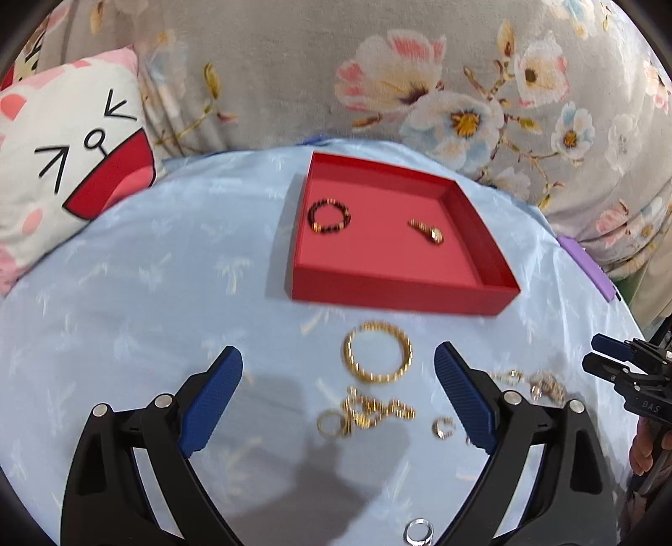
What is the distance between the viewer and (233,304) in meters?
0.215

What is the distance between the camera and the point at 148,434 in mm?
47

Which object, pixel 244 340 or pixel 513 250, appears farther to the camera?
pixel 513 250

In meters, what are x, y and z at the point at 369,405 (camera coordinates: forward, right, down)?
(0.170, 0.024, 0.097)

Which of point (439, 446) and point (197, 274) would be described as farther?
point (197, 274)

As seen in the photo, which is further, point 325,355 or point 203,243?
point 203,243

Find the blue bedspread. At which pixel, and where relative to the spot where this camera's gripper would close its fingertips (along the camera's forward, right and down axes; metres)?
(167, 294), offset (0.075, -0.158, -0.014)

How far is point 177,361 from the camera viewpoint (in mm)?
162

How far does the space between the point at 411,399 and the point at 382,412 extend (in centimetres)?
2.7

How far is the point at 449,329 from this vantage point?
240 mm

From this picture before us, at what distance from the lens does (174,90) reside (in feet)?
1.039

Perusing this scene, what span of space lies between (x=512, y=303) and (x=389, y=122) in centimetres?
37.3

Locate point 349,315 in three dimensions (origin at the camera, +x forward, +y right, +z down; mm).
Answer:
(232, 12, 39)

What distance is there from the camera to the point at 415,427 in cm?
16.0

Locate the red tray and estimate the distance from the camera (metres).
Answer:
[402,289], 0.220 metres

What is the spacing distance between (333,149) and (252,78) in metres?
0.202

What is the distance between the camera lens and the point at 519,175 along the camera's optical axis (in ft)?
1.572

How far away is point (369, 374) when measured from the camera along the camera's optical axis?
0.188 metres

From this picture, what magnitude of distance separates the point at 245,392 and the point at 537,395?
0.277 meters
